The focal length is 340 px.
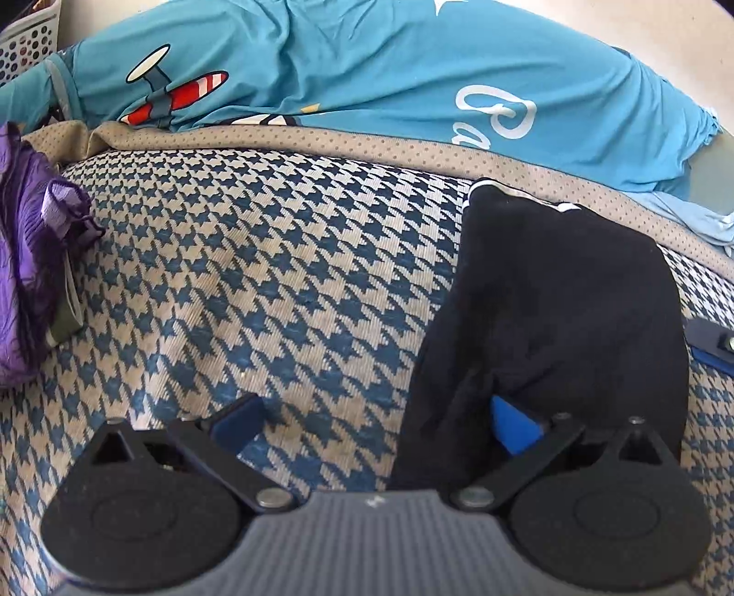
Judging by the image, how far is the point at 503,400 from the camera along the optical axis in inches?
4.55

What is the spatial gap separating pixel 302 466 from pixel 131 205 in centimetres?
25.3

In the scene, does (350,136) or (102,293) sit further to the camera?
(350,136)

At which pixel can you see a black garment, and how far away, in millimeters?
[564, 303], 167 millimeters

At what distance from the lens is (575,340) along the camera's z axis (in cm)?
15.1

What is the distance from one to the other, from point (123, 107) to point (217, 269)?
1.137 feet

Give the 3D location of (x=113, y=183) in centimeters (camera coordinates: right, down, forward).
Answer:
(-25.9, -13.1, 24.5)

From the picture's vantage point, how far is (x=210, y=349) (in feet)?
0.544

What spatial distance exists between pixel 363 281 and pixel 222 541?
16.7 centimetres

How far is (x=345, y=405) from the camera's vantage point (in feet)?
0.522

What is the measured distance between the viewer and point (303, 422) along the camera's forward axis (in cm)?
15.2

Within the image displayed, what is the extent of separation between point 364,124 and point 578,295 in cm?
23.6

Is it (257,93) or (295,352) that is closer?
(295,352)

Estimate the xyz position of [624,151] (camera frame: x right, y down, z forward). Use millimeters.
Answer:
(259, -171, 253)

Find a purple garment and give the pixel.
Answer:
[23,275]

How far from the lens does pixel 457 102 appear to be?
0.877 ft

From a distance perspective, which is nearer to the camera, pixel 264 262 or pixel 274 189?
pixel 264 262

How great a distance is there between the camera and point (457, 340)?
15.2 centimetres

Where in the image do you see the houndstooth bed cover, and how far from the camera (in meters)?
[275,284], 0.195 meters

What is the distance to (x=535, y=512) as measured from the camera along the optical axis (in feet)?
0.180
